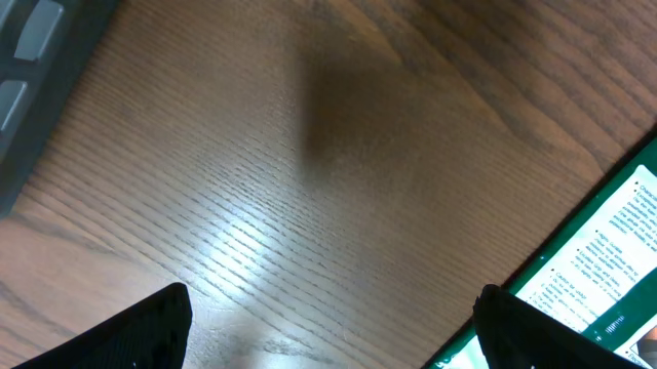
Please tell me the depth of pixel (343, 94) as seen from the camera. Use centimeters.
Its depth is about 18.6 cm.

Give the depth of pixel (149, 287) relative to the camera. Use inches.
Depth: 8.0 in.

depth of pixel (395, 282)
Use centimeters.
I'd say 20.5 cm.

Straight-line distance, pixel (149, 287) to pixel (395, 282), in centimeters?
I'd say 15.2 cm.

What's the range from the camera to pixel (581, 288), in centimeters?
Approximately 19.8 cm.

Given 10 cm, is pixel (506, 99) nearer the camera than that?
no

